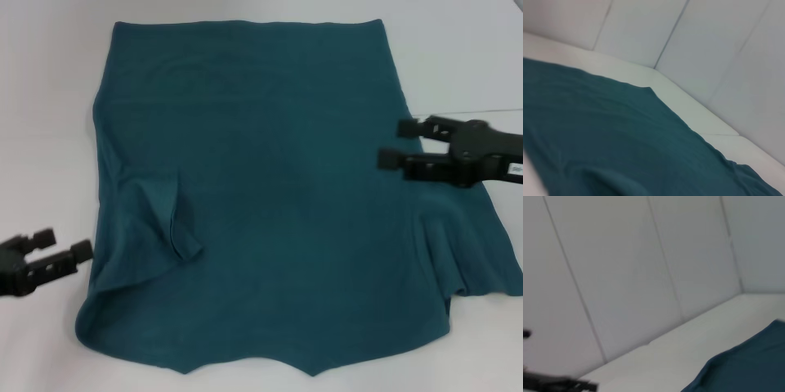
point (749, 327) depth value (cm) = 85.6
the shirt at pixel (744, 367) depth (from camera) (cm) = 62.7
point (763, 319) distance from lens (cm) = 89.5
